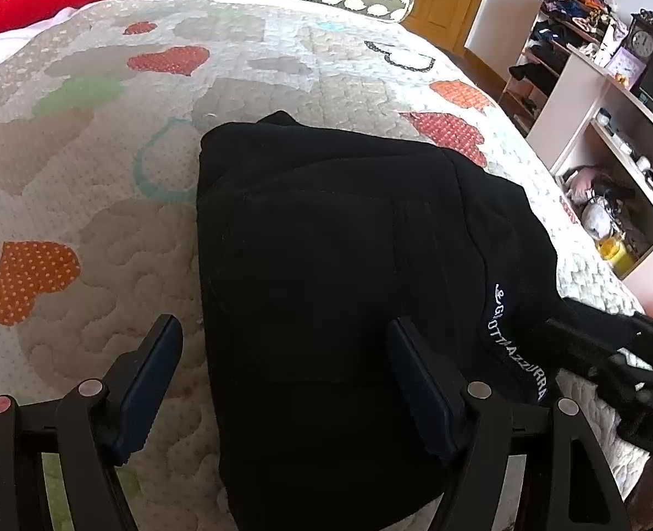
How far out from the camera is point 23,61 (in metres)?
0.24

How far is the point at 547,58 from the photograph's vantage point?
4.671 feet

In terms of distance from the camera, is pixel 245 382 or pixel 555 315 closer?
pixel 245 382

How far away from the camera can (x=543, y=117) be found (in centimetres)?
132.2

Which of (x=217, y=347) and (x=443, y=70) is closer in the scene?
(x=217, y=347)

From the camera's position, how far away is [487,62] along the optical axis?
7.408 feet

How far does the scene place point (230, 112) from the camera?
0.24m

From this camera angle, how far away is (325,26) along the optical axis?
45.5cm

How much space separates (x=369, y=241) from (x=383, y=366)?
5.1cm

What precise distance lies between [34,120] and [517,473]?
1.381 ft

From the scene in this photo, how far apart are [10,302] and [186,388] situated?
10.2 cm

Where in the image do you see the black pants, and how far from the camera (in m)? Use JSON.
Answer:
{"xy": [331, 265], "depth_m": 0.129}

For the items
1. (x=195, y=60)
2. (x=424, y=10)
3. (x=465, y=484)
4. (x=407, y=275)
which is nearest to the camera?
(x=465, y=484)

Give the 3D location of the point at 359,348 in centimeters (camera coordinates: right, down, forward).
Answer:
(1.2, 2.9, 11.7)

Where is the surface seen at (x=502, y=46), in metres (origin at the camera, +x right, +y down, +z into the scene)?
(1.500, -1.697, 2.042)

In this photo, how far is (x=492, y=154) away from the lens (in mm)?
305

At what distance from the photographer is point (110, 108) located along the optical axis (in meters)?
0.21

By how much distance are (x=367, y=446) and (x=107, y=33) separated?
0.52 meters

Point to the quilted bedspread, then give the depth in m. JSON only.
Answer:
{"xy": [78, 144], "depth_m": 0.184}
